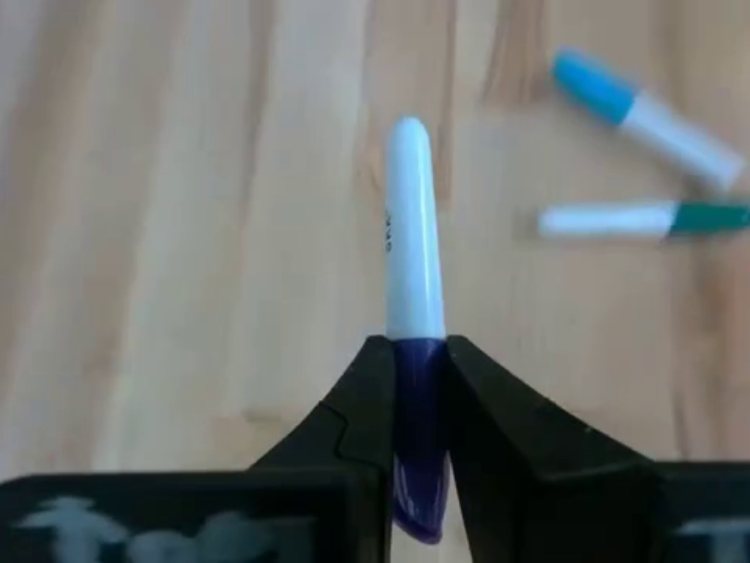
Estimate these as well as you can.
Query: Can u tell how long the blue-capped marker near <646, 119> is
A: 41.4 cm
B: 9.1 cm
C: 19.5 cm
D: 4.3 cm
Result: B: 9.1 cm
Query: Compare the depth of the purple cap and the green-capped marker near <658, 219>. Which is farther?
A: the green-capped marker
B: the purple cap
Result: A: the green-capped marker
Query: What is the Euclidean distance between the green-capped marker near <658, 219> and the purple cap near <419, 407>?
A: 15.6 cm
B: 24.5 cm
Result: A: 15.6 cm
